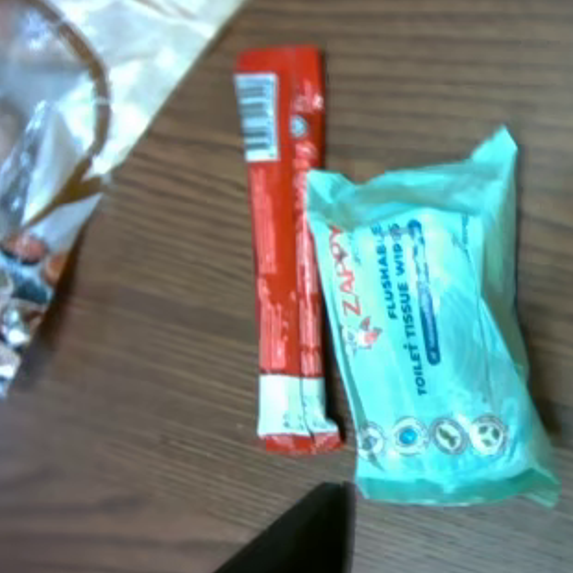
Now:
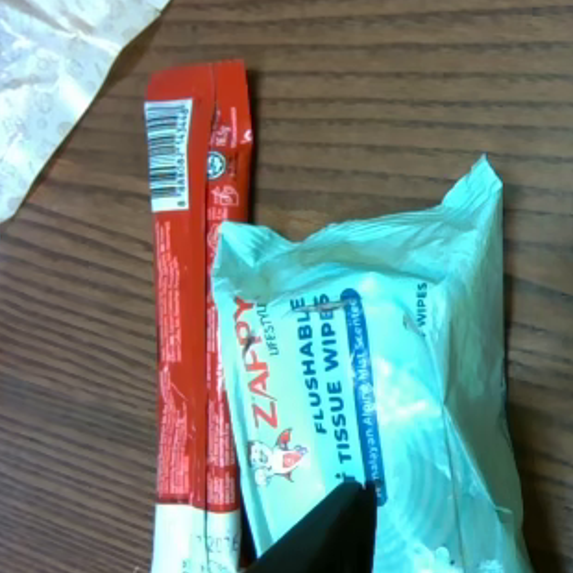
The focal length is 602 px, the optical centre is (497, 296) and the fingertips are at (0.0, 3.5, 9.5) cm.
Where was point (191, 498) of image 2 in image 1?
[288, 370]
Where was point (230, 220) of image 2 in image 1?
[313, 169]
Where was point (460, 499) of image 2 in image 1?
[489, 360]
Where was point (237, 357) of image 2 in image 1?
[331, 267]
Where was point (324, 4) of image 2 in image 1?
[376, 2]
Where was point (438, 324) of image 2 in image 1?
[477, 243]
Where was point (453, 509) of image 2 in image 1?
[485, 366]
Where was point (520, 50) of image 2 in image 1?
[527, 46]
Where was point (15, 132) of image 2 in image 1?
[129, 96]
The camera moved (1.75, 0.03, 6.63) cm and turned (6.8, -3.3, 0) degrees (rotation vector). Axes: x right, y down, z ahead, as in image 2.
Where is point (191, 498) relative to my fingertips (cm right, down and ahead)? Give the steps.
Same point in image 1: (288, 370)
Lens distortion: small
With the camera's turn undone = (288, 370) rotated by (-6.8, 3.3, 0) degrees = (322, 442)
Shift in x = 322 - 191 = 131 px
Pixels from centre = 322 - 497 = -175 px
Depth = (focal length × move right - pixels from centre × move ahead) / shift = (602 × 1.75 - (-175) × 6.63) / 131 = (1053.5 - (-1160.25)) / 131 = 2213.75 / 131 = 16.9 cm
Right of the camera = (x - centre x) × depth / focal length = (191 - 497) × 16.9 / 602 = -8.6 cm
Down from the camera = (y - centre y) × depth / focal length = (498 - 296) × 16.9 / 602 = 5.7 cm
Offset = (right, down, depth) - fingertips = (-8.6, 5.7, 16.9) - (0.0, 3.5, 9.5) = (-8.6, 2.2, 7.4) cm
Would closing now pinch that exact spot? no
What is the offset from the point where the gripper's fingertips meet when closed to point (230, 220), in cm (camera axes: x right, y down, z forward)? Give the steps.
Same point in image 1: (313, 169)
Lens distortion: small
With the camera's turn undone = (313, 169) rotated by (-6.8, 3.3, 0) degrees = (353, 244)
Shift in x = 353 - 230 = 123 px
Pixels from centre = 353 - 497 = -144 px
Depth = (focal length × move right - pixels from centre × move ahead) / shift = (602 × 1.75 - (-144) × 6.63) / 123 = (1053.5 - (-954.72)) / 123 = 2008.22 / 123 = 16.3 cm
Right of the camera = (x - centre x) × depth / focal length = (230 - 497) × 16.3 / 602 = -7.2 cm
Down from the camera = (y - centre y) × depth / focal length = (220 - 296) × 16.3 / 602 = -2.1 cm
Offset = (right, down, depth) - fingertips = (-7.2, -2.1, 16.3) - (0.0, 3.5, 9.5) = (-7.2, -5.6, 6.8) cm
Would closing now pinch that exact spot? no
